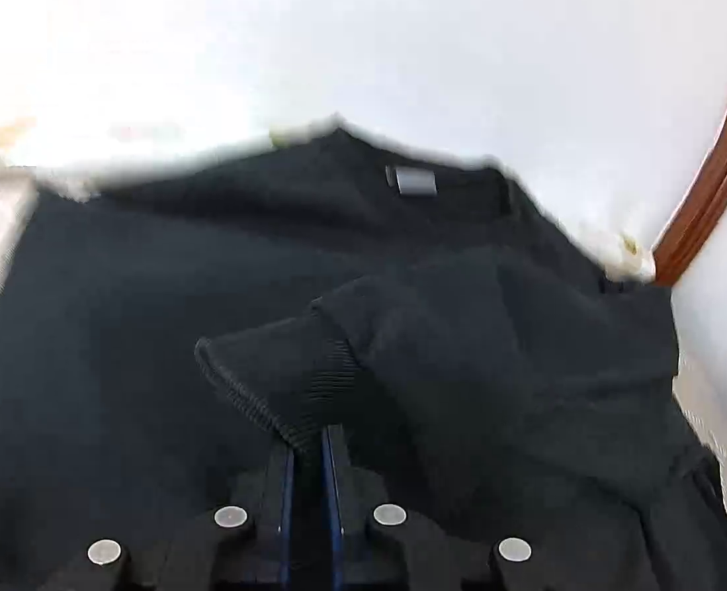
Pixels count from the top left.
[request] Determine whether the surface at <152, 498> is located at a distance greater than 23 cm from the camera.
[reply] No
[request] Determine whether the surface at <233, 331> is located at a distance greater than 7.4 cm from the camera.
[reply] Yes
[request] Determine whether the surface at <136, 108> is located at a distance greater than 11 cm from the camera.
[reply] Yes
[request] Determine whether the surface at <57, 260> is located at a distance greater than 30 cm from the camera.
[reply] No
[request] Determine whether the surface at <394, 59> is located at a distance greater than 20 cm from the camera.
[reply] Yes
